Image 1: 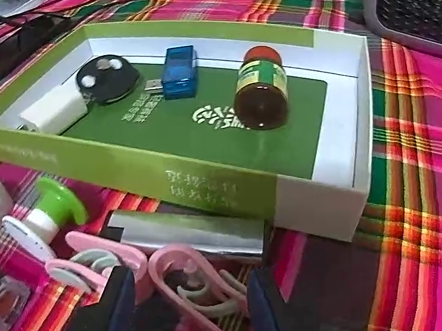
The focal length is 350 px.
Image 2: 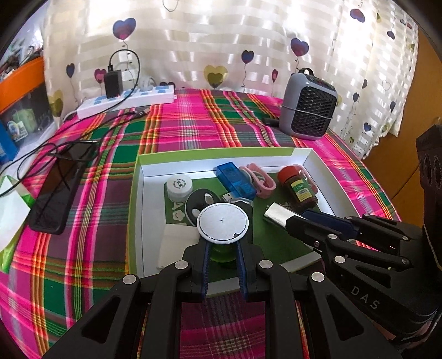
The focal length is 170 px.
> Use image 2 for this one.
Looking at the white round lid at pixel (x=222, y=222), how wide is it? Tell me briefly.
Width-wise, the white round lid at pixel (x=222, y=222) comes in at 34 millimetres.
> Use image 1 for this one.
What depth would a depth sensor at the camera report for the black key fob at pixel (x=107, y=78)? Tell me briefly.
The camera is separated from the black key fob at pixel (x=107, y=78) by 247 millimetres.
